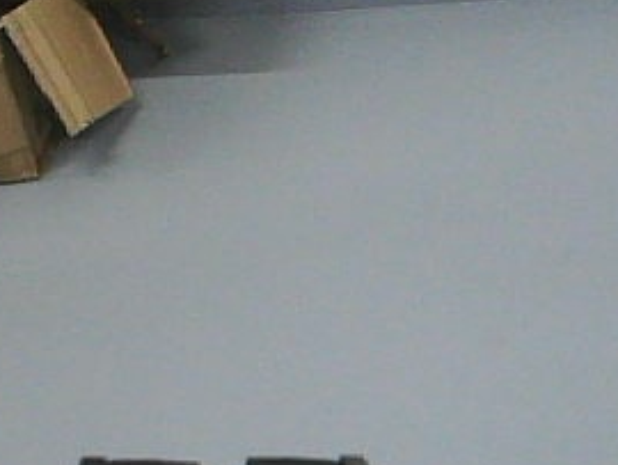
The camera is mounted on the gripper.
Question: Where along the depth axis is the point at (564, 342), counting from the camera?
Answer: about 148 centimetres

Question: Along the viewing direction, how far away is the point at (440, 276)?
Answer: about 160 centimetres

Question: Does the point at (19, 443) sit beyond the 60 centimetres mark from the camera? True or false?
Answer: true

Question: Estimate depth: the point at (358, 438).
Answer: about 136 centimetres

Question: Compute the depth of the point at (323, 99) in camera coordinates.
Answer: about 201 centimetres

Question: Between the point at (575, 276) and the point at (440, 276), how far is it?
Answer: about 18 centimetres

